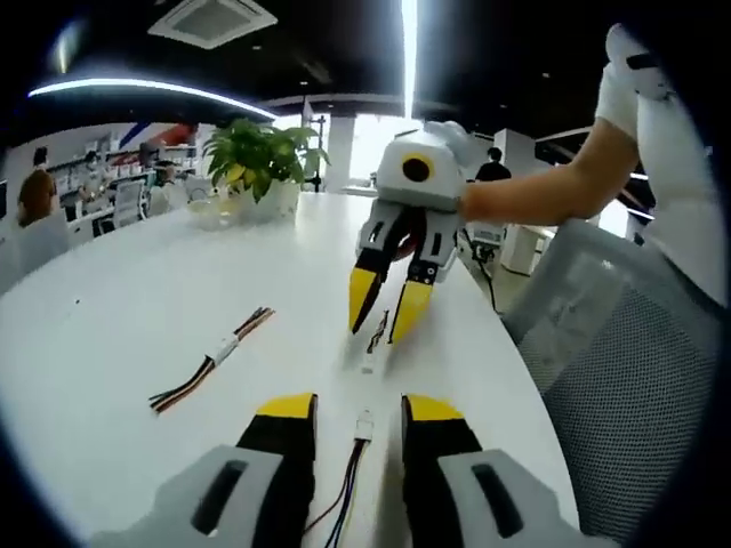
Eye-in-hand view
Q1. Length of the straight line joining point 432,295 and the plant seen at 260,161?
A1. Close to 553 millimeters.

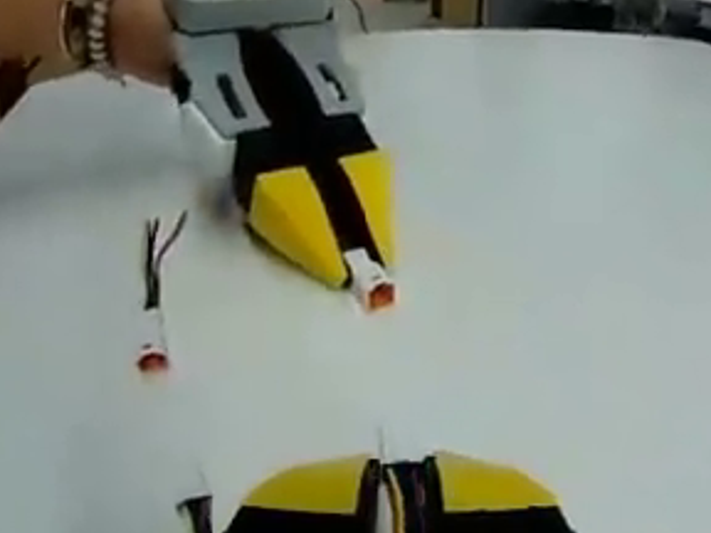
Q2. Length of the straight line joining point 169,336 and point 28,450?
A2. Close to 65 millimeters.

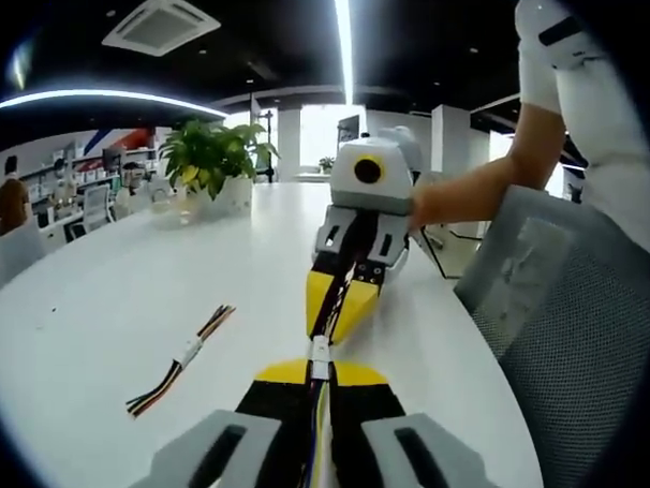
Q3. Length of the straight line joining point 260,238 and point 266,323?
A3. Close to 278 millimeters.

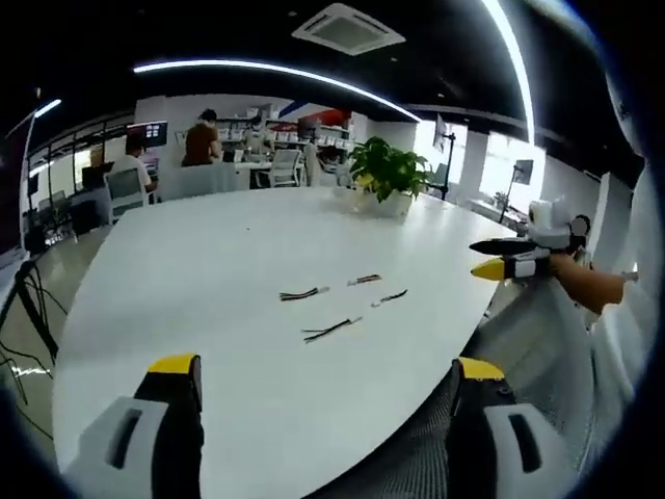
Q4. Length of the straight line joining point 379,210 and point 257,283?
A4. Close to 651 millimeters.

